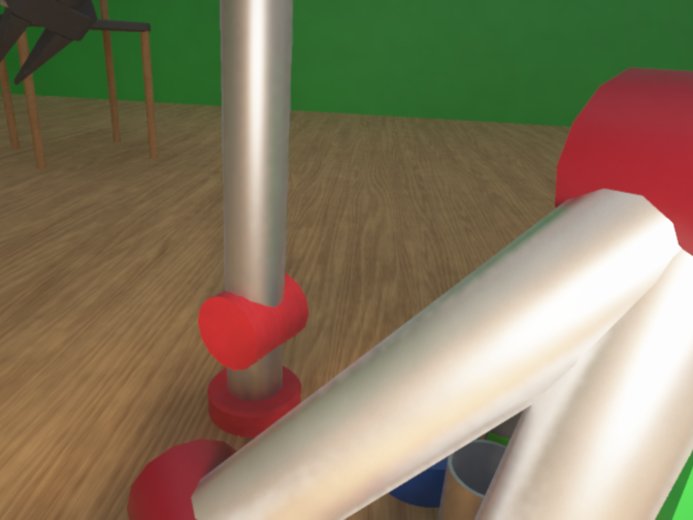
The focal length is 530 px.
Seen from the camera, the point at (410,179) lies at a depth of 184.5 cm.
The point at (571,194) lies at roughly 22.1 cm from the camera.
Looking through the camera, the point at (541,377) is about 21.6 cm away.
